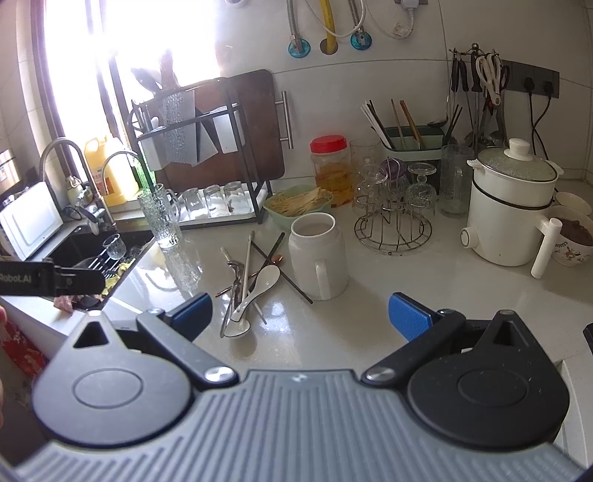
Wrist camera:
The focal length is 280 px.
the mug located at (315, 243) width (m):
0.086
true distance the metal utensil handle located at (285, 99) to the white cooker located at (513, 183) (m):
0.564
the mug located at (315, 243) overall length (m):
0.142
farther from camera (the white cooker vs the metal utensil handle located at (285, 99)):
metal utensil handle
